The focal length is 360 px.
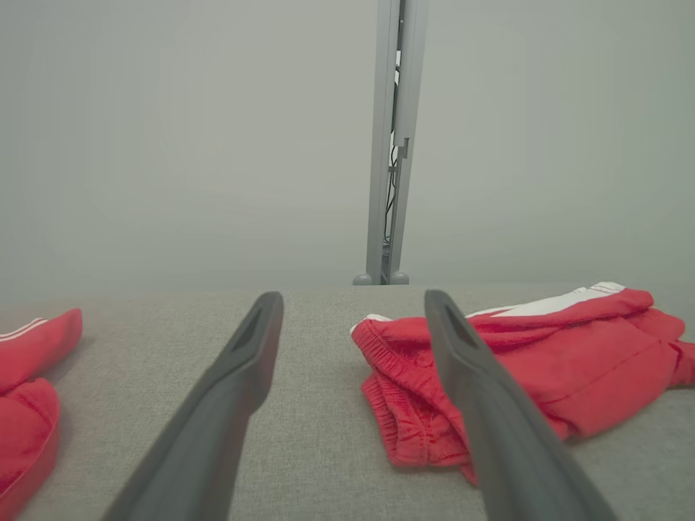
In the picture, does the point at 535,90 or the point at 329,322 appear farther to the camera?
the point at 535,90

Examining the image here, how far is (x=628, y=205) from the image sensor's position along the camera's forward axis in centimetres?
68.2

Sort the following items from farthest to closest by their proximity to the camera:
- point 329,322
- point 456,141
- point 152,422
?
1. point 456,141
2. point 329,322
3. point 152,422

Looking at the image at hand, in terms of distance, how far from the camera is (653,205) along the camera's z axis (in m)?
0.68

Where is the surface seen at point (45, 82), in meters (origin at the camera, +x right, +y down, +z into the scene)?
(-0.468, -0.276, 0.555)

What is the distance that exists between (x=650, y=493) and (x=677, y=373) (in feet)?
0.36

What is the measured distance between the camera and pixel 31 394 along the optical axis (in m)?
0.23

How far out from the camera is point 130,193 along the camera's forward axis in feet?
2.08

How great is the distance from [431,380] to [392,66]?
531 millimetres

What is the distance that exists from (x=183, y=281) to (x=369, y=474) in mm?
622

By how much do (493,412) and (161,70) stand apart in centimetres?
66.8

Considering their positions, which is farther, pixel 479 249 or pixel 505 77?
pixel 479 249

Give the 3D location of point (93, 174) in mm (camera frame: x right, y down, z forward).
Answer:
(-435, -147, 618)

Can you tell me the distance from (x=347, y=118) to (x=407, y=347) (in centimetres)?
47.4

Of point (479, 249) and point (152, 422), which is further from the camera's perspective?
point (479, 249)

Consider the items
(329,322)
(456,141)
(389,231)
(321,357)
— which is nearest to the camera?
(321,357)

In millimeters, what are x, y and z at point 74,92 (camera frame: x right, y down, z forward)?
(-427, -263, 564)

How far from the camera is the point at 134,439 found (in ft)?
0.72

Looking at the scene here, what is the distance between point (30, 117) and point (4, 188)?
0.470 ft

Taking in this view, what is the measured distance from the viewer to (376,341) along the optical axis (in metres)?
0.24

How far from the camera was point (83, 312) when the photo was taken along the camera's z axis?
372 millimetres

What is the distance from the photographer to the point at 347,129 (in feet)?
2.01

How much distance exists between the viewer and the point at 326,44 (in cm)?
55.6
